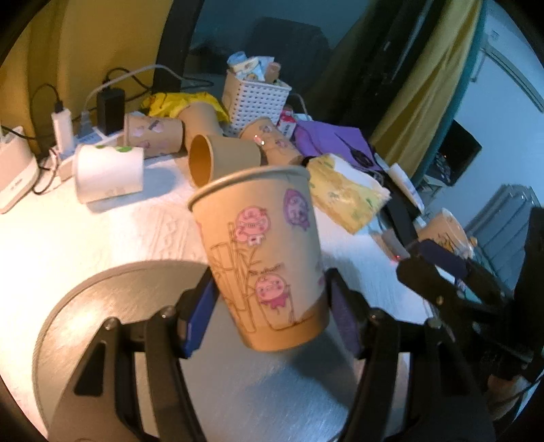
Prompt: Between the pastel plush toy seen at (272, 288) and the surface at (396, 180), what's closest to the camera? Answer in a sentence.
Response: I can't find the pastel plush toy in this picture.

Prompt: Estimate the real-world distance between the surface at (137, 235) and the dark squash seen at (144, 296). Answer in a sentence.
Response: I don't see the dark squash anywhere in the frame.

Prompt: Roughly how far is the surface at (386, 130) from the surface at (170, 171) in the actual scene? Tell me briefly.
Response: About 36.9 in, straight-line.

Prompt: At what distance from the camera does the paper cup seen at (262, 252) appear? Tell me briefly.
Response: Somewhere near 3.5 in.

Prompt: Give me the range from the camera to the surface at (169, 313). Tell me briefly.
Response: Around 2.8 in.

